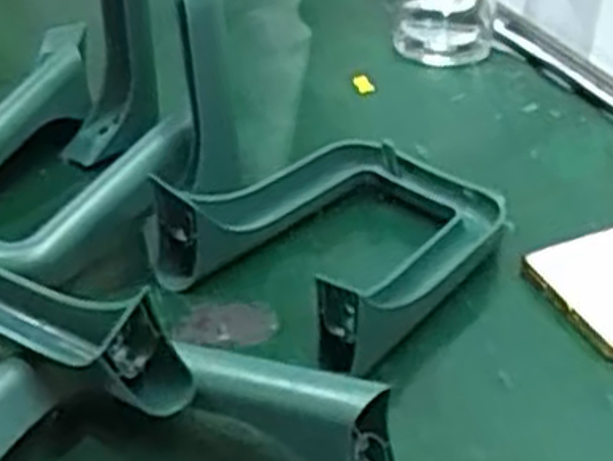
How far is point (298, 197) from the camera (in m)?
0.495
